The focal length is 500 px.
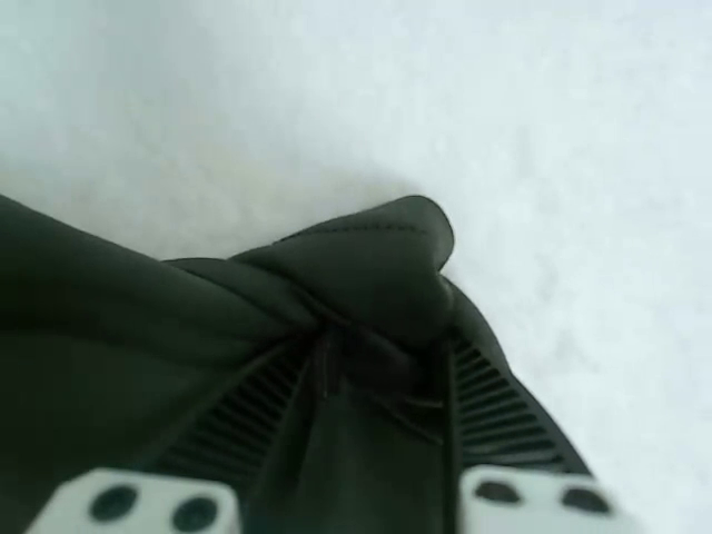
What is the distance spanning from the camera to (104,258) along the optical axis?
0.118m

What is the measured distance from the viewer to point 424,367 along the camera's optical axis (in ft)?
0.384

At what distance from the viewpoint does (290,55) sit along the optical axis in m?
0.119

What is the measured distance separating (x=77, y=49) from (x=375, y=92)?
0.073 metres

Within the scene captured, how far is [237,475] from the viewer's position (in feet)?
0.272

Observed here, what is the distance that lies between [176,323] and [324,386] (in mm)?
38

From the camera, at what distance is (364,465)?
121mm

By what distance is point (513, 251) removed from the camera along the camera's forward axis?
12.3cm

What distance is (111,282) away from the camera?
0.117 m

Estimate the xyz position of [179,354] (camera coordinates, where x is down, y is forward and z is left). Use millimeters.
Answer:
(21, 122, 46)

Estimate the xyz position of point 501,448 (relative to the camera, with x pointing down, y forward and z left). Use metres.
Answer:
(0.031, 0.086, -0.023)

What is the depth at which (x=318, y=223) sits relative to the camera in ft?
0.407

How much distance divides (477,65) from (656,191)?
0.170 ft

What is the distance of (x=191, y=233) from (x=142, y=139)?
0.083 ft

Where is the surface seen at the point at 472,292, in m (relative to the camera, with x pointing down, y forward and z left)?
(0.006, 0.124, -0.026)

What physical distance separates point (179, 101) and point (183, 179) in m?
0.019

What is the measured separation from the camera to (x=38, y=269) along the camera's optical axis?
11.7 cm

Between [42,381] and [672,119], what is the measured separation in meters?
0.162
